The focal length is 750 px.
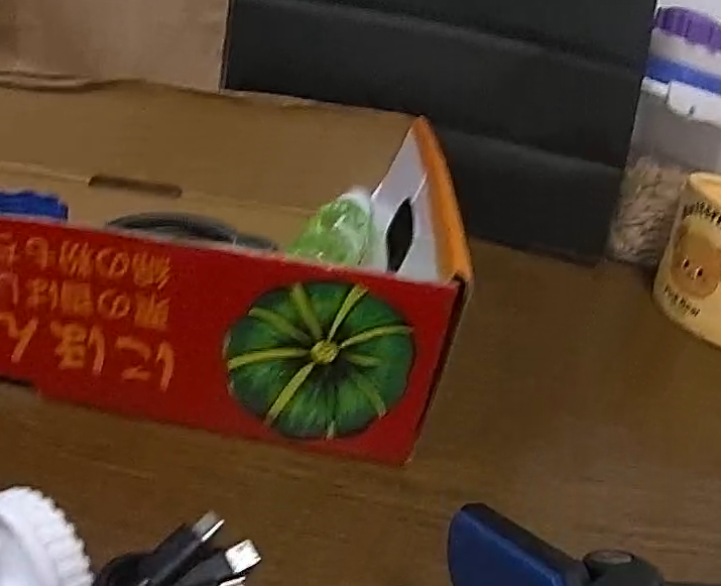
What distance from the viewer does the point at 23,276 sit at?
22.1cm

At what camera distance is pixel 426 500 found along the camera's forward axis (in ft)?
0.785

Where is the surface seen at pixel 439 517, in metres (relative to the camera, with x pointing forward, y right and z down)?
(0.233, 0.027, 0.071)

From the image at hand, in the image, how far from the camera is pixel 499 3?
41.6cm

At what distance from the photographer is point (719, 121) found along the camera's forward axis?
1.395 ft

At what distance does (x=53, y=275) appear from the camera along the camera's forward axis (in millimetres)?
220

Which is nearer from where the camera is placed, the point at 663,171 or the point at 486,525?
the point at 486,525

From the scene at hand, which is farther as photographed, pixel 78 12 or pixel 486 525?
pixel 78 12

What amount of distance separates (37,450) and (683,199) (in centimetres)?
37.3

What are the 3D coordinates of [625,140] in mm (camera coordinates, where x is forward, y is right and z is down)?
(437, 166, -93)

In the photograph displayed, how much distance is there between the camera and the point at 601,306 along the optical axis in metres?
0.415

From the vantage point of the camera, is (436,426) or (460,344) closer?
(436,426)

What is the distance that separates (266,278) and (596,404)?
0.170m

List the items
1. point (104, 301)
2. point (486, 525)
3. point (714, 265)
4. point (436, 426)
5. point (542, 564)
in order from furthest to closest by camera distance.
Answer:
point (714, 265)
point (436, 426)
point (104, 301)
point (486, 525)
point (542, 564)

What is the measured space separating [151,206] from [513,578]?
0.355 meters

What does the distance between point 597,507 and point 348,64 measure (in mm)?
297

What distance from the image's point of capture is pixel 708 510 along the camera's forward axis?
26.0 cm

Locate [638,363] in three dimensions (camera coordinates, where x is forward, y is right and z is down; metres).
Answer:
(0.360, 0.142, 0.033)

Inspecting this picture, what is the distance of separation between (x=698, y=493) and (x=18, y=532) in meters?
0.247

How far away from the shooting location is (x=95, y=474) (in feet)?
0.714

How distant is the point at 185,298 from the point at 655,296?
1.041 ft

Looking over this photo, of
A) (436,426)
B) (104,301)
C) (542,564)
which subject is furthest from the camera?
(436,426)

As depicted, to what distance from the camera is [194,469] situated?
230mm
